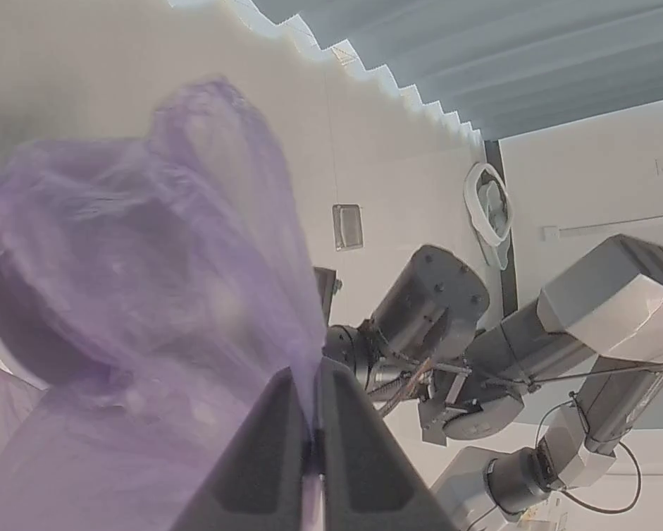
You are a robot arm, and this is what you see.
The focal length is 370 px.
distance from camera to the surface at 632,208 (metres) = 1.560
farthest of the surface at 461,17 and the surface at 492,200 = surface at 492,200
nearest pick (the surface at 229,60, the surface at 402,430) = surface at 229,60
depth of the surface at 527,70 (metres) = 1.014
distance from the surface at 428,90 to the surface at 402,430 (metres) = 1.161
the surface at 428,90 camera range (metres) = 1.196
